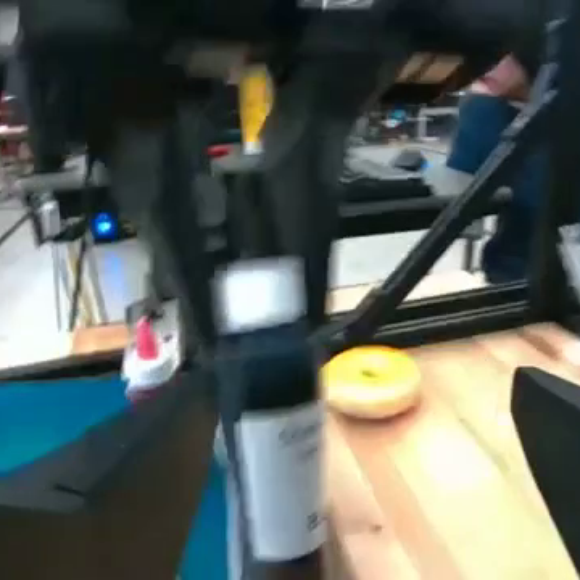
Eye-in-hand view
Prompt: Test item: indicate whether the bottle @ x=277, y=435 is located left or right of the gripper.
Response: left

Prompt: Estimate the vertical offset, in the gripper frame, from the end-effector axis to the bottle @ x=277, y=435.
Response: down by 0.021 m

